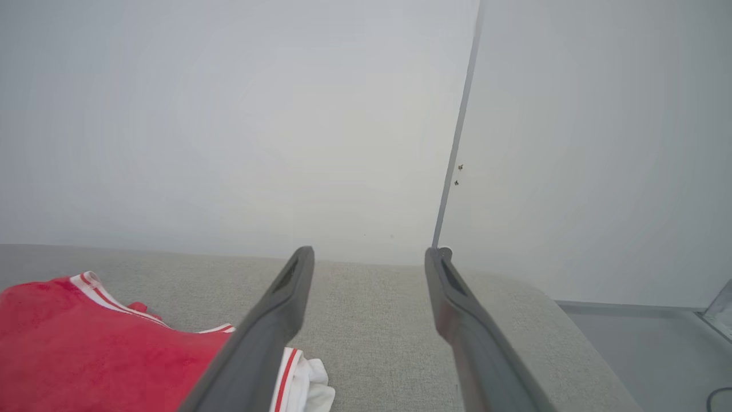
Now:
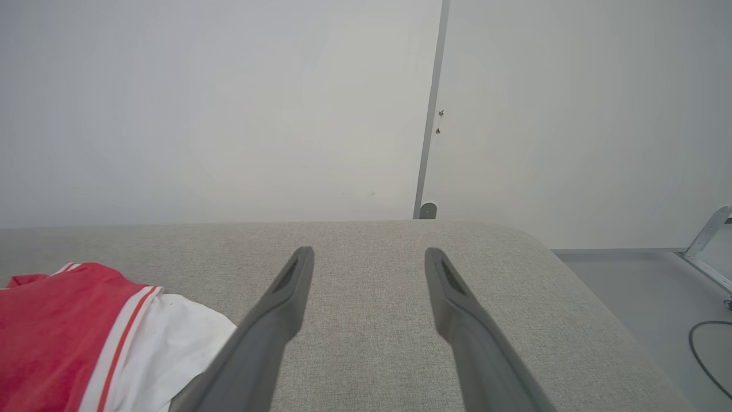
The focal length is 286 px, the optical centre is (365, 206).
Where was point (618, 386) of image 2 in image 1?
out of view
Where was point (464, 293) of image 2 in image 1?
on the gripper
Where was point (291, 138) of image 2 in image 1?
[321, 182]
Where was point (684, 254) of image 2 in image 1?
[703, 314]
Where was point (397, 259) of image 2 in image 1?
[413, 308]
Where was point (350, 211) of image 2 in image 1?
[369, 251]
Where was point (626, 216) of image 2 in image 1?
[642, 273]
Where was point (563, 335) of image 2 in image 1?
[566, 396]
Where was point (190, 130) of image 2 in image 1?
[232, 170]
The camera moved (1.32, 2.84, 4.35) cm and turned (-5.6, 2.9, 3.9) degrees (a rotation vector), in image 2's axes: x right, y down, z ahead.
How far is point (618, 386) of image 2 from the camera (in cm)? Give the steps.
Same point in image 1: out of view, so can't triangulate
Depth by eye ≈ 23.0 cm
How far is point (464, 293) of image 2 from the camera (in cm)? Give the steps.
Same point in image 1: it moves with the camera, so can't triangulate
Depth by eye ≈ 8.3 cm
